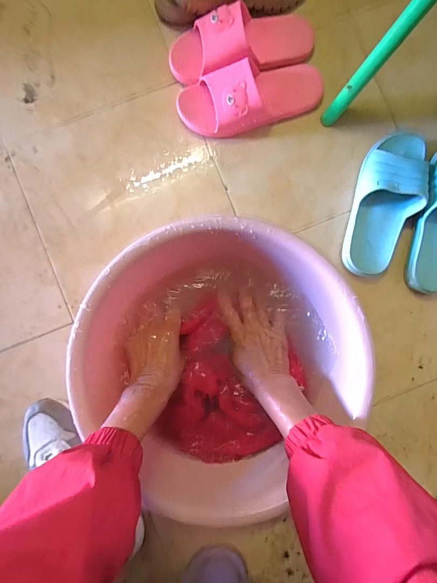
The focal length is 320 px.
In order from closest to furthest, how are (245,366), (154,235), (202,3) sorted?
(154,235), (245,366), (202,3)

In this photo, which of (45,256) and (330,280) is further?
(45,256)

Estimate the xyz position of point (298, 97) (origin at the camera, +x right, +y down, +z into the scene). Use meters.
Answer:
(0.127, -0.308, 0.505)

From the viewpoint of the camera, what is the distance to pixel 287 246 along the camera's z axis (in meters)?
0.374

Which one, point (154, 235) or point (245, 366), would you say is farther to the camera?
point (245, 366)

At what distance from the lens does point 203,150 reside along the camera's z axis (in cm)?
51.3

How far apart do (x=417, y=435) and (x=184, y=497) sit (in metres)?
0.381

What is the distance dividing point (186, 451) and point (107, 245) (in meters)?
0.326

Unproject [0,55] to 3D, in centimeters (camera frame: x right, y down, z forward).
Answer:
(-35.1, -38.0, 51.0)

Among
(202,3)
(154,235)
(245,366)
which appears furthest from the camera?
(202,3)

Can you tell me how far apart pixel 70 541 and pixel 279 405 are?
0.235 meters

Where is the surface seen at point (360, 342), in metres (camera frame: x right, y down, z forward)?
(0.163, 0.058, 0.365)

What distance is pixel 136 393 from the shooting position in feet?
1.184

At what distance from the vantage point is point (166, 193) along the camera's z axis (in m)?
0.511

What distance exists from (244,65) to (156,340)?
41.0cm

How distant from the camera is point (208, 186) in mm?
514

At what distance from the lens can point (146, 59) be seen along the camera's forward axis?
51.7 centimetres

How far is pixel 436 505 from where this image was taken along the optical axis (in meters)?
0.239

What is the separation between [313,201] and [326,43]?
27.1 centimetres

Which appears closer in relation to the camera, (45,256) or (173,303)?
(173,303)

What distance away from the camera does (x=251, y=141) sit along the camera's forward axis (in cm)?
51.2

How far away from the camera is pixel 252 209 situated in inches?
19.95

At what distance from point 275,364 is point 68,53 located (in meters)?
0.591
